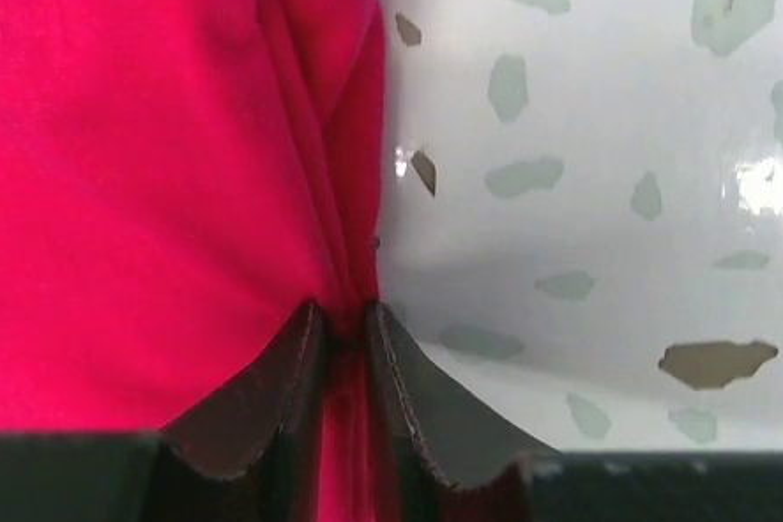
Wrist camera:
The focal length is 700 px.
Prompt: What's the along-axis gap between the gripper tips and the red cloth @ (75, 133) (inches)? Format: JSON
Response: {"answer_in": 1.2}

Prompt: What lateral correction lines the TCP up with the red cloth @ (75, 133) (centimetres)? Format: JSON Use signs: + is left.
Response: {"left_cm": 5.8}

